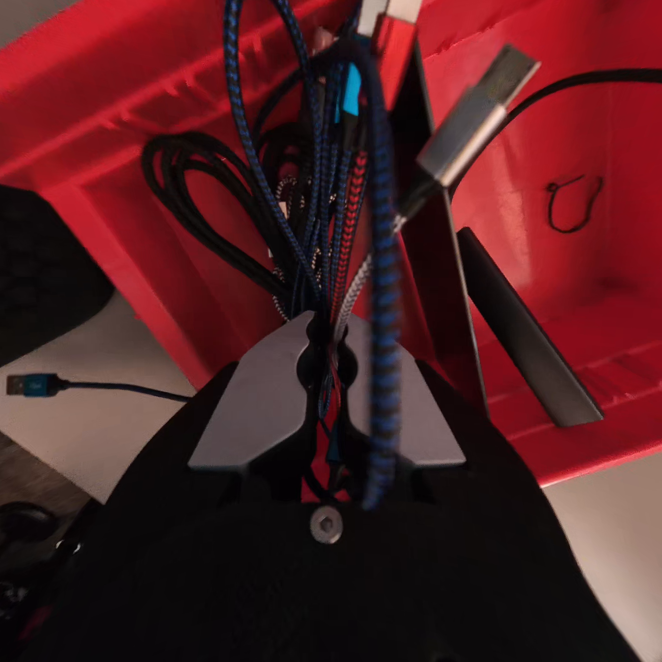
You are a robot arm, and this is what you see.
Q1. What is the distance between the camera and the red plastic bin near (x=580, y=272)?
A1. 20.0 centimetres.

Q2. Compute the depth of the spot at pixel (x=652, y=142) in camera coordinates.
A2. 14.6 centimetres.

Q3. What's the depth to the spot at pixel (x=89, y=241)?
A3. 12.6 centimetres.

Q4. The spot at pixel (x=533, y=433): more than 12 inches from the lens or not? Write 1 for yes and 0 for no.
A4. 0

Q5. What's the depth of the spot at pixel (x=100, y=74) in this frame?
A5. 7.2 centimetres.

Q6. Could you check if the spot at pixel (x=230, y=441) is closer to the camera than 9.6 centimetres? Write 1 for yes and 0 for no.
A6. 1

